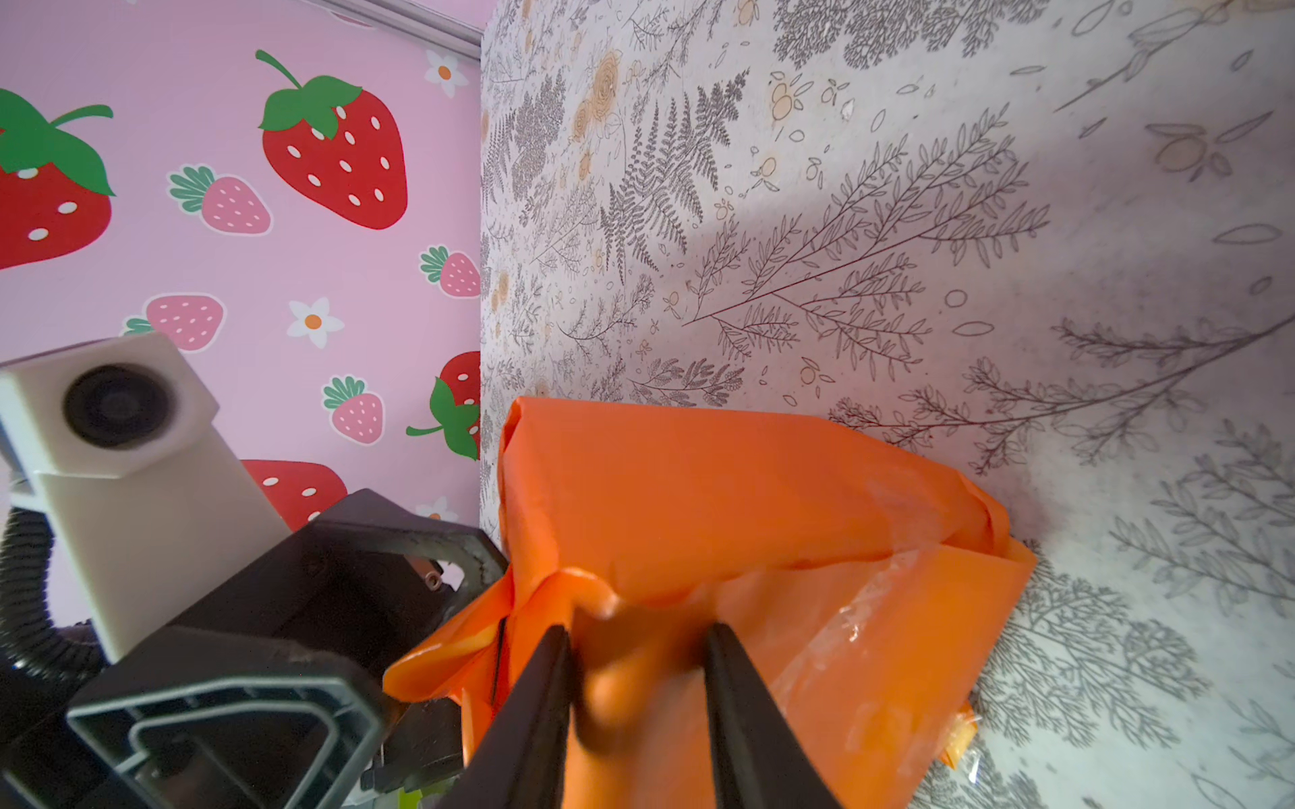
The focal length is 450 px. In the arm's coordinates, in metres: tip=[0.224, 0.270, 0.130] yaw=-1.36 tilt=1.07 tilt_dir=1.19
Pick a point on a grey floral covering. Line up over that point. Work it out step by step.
Grey floral covering: pixel (911, 210)
Going straight down, the gripper lands at: (931, 560)
Error right in the picture ~ -0.002 m
Error up in the picture ~ 0.118 m
Picture right, in the arm's axes = (cos(yaw), sin(yaw)) = (cos(-1.36), sin(-1.36)) = (0.209, -0.978)
Picture up, in the arm's axes = (-sin(yaw), cos(yaw)) = (0.978, 0.209)
Move = error right * picture right + error up * picture up = -0.002 * (0.209, -0.978) + 0.118 * (0.978, 0.209) = (0.115, 0.027) m
Goal = tip + move = (0.224, 0.270) + (0.115, 0.027) = (0.339, 0.297) m
Distance to move = sqrt(0.115**2 + 0.027**2) = 0.118 m
Lined up already (within 0.02 m)? 0.118 >= 0.02, so no
